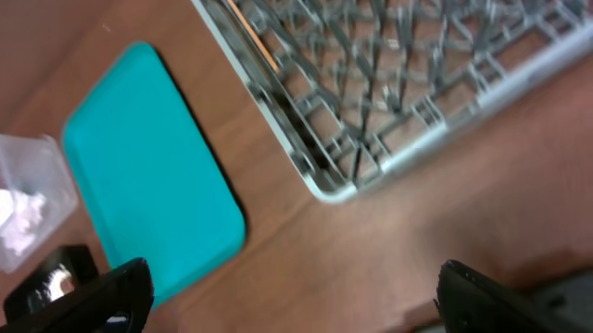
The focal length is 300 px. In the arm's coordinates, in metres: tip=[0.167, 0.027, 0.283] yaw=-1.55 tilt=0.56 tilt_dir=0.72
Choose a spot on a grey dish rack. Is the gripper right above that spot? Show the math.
Grey dish rack: pixel (375, 75)
Where the gripper would land: (385, 192)
Error right in the picture ≈ -0.011 m
Error up in the picture ≈ 0.144 m
Picture right, in the arm's axes = (cos(yaw), sin(yaw)) = (cos(-1.55), sin(-1.55)) = (0.021, -1.000)
Picture up, in the arm's axes = (-sin(yaw), cos(yaw)) = (1.000, 0.021)
Move = error right × picture right + error up × picture up = -0.011 × (0.021, -1.000) + 0.144 × (1.000, 0.021) = (0.144, 0.014) m
New position = tip + move = (0.167, 0.027) + (0.144, 0.014) = (0.311, 0.041) m
Distance to move = √(0.144² + 0.014²) = 0.145 m
Lined up (within 0.02 m)? 0.145 ≥ 0.02, so no
